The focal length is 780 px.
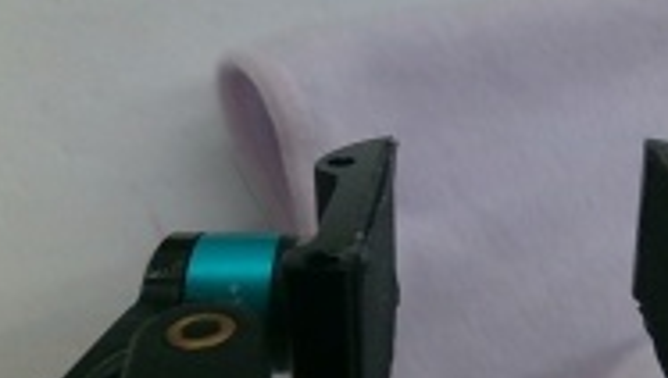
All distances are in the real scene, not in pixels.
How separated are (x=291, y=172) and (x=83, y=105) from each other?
48 mm

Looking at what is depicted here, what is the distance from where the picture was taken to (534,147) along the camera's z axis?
174 mm

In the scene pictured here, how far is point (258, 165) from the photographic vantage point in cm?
15.1

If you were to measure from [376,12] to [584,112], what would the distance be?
56 mm

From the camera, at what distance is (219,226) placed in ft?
0.487

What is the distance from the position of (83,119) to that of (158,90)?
0.61 inches

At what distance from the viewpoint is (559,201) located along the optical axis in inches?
6.58

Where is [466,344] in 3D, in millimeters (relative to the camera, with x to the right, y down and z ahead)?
(24, 28, 140)

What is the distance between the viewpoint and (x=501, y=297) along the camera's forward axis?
15.0 cm

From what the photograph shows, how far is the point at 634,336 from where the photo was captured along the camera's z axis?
15.3 centimetres

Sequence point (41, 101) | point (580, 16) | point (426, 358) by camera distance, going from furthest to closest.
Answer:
point (580, 16), point (41, 101), point (426, 358)

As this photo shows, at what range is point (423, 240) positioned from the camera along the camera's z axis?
154 mm

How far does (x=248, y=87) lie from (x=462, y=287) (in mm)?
56

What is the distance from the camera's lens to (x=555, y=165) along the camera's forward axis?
0.172 metres

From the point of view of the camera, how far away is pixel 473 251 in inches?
6.17

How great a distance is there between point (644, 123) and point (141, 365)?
0.153m

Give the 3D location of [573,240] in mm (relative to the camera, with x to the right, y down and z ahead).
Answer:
(52, 11, 163)

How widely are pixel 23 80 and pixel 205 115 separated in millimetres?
35

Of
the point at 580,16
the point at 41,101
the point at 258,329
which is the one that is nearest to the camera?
the point at 258,329

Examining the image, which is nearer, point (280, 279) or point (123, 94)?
point (280, 279)

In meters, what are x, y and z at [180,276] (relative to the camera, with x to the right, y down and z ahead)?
(-0.015, 0.009, 0.081)

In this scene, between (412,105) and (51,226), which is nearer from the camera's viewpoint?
(51,226)

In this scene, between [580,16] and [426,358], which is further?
[580,16]
